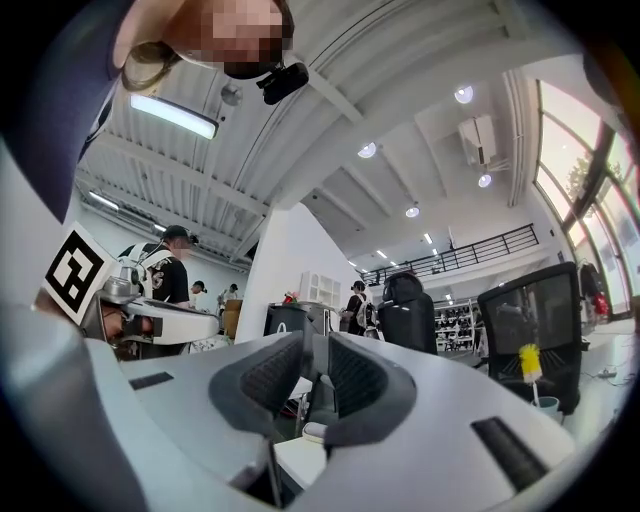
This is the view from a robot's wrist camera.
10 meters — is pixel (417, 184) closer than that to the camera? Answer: Yes.
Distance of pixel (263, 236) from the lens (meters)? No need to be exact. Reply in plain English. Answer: That's 1.8 meters.
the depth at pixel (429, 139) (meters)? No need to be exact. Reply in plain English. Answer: Approximately 3.0 meters.
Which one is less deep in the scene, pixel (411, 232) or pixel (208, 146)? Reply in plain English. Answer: Pixel (208, 146) sits closer.
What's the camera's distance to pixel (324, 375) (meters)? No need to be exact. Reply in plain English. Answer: 1.0 meters or so.
